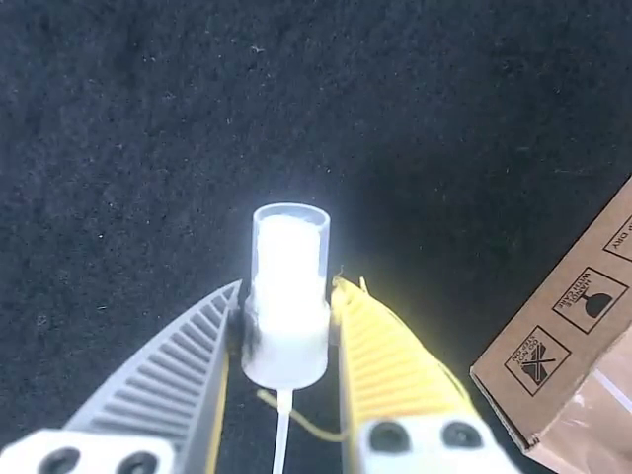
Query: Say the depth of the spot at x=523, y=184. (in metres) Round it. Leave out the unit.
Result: 0.17
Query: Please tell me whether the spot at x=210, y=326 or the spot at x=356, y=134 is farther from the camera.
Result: spot at x=356, y=134
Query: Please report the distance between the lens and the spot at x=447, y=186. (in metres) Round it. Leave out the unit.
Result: 0.17
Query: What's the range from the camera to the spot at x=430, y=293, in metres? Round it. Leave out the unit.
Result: 0.18
